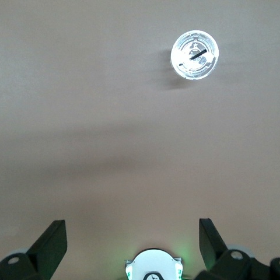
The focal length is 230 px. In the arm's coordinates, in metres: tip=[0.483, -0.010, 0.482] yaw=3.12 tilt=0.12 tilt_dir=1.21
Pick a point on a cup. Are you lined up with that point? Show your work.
Cup: at (194, 55)
Going straight down, the gripper lands at: (148, 123)
Offset right in the picture ≈ 0.099 m
Offset up in the picture ≈ 0.160 m
Picture right, in the arm's axes = (cos(yaw), sin(yaw)) = (cos(3.12), sin(3.12)) = (-1.000, 0.022)
Picture up, in the arm's axes = (-sin(yaw), cos(yaw)) = (-0.022, -1.000)
Move = offset right · picture right + offset up · picture up = 0.099 · (-1.000, 0.022) + 0.160 · (-0.022, -1.000) = (-0.103, -0.158) m
New position = tip + move = (0.483, -0.010) + (-0.103, -0.158) = (0.380, -0.168) m
Distance to move = √((-0.103)² + (-0.158)²) = 0.189 m
Lined up (within 0.02 m)? 0.189 ≥ 0.02, so no
